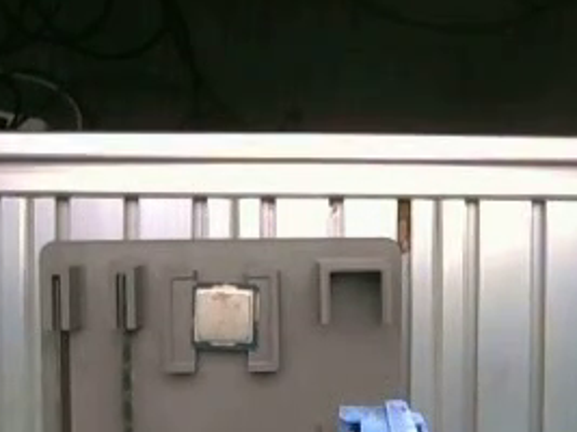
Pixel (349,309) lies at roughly 487 millimeters from the camera.
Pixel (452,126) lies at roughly 1317 millimeters from the camera.
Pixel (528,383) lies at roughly 490 millimeters from the camera.
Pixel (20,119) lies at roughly 1339 millimeters from the camera.
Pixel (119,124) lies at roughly 1337 millimeters from the camera.
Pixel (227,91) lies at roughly 1329 millimeters from the camera.
